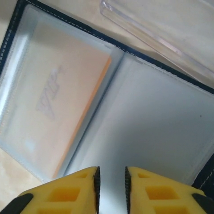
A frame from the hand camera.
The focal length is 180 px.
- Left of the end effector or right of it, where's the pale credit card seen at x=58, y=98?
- From what I can see, left.
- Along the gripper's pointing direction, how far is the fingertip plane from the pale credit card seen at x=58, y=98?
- Approximately 3.9cm.
